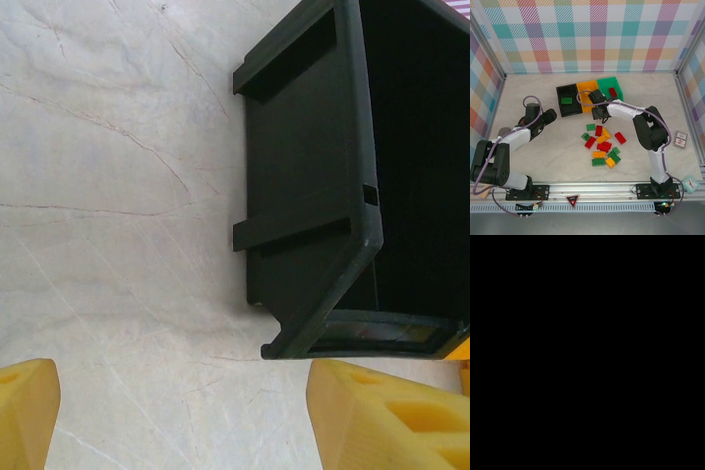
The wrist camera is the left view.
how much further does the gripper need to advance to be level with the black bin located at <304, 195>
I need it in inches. 3.4in.
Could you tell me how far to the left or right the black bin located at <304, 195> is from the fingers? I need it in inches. Right 2.1in.
